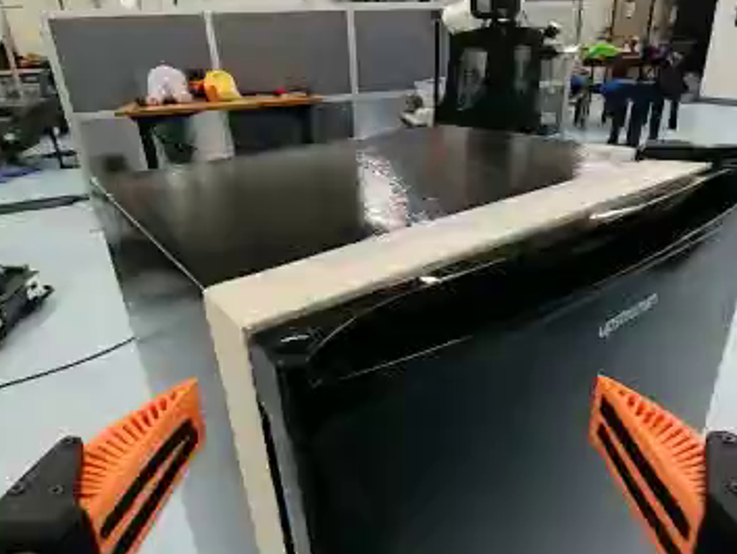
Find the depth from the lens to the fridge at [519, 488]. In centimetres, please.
Estimated at 28.7 cm.
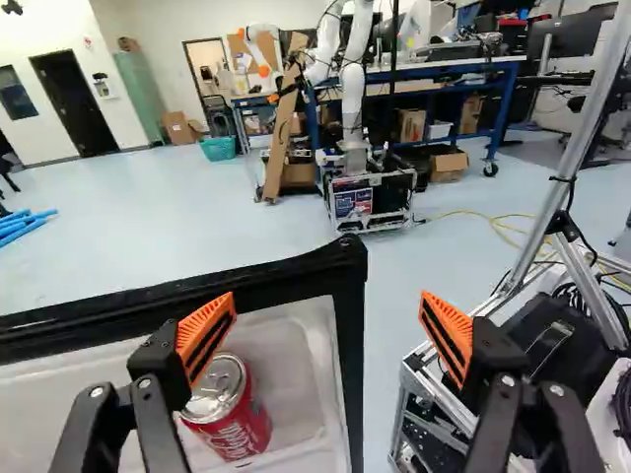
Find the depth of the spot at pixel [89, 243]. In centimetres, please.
Estimated at 194.0 cm.
